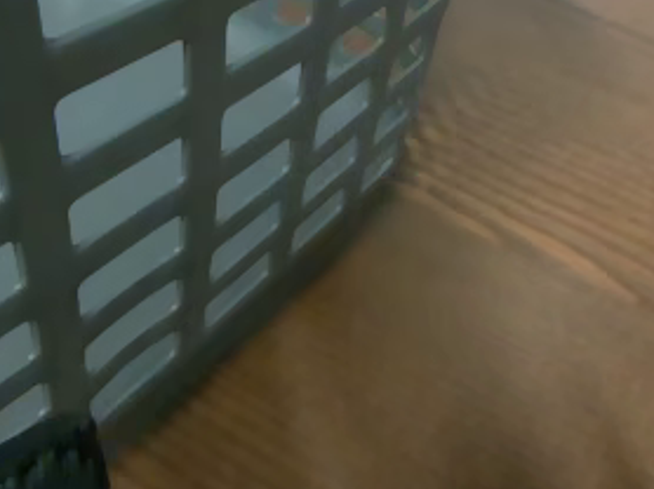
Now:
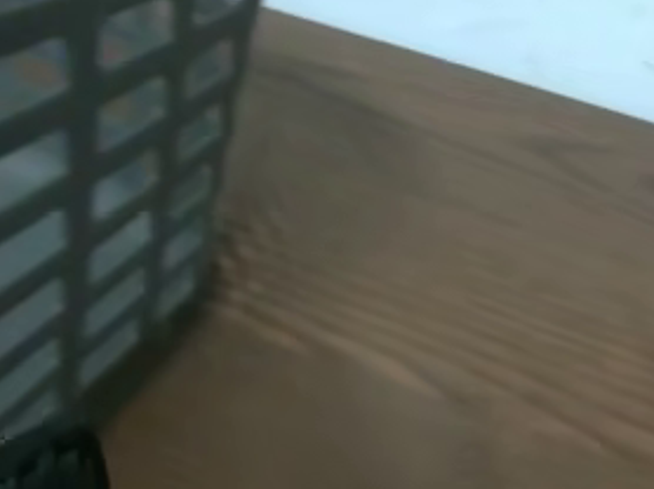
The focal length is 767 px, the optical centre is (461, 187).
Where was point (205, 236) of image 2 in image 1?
[408, 113]
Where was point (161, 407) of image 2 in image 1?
[354, 281]
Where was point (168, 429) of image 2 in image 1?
[361, 302]
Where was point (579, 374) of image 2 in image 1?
out of view
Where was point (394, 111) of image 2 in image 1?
out of view
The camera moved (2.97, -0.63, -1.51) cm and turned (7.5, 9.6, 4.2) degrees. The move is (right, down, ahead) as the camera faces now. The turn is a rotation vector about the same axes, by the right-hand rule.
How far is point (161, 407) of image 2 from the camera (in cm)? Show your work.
In image 1: (354, 281)
Lens distortion: small
Without the rotation = (354, 281) rotated by (-7.5, -9.6, -4.2) degrees = (225, 404)
Shift in x = 225 - 161 = 64 px
Pixels from centre = 225 - 461 = -236 px
Depth = (focal length * move right - pixels from centre * move ahead) / shift = (767 * 2.97 - (-236) * (-1.51)) / 64 = (2277.99 - 356.36) / 64 = 1921.63 / 64 = 30.0 cm
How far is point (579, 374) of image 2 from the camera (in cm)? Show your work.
In image 1: out of view, so can't triangulate
Estimated depth: about 35.7 cm
